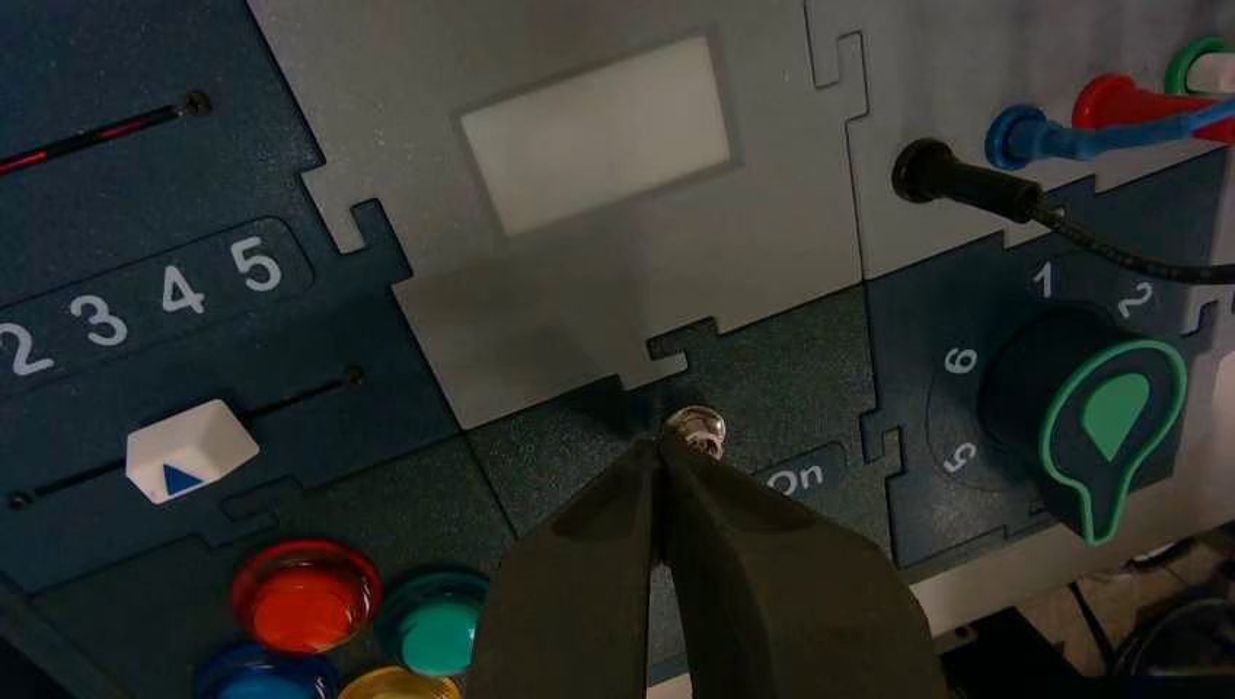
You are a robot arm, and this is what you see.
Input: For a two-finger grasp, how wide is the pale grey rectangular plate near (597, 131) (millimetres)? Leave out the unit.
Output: 25
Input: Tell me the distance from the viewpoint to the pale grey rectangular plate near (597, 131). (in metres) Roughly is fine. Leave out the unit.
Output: 0.12
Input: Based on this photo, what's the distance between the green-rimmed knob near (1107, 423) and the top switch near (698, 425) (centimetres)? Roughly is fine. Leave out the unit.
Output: 10
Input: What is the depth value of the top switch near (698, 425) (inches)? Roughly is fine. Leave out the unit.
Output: 6
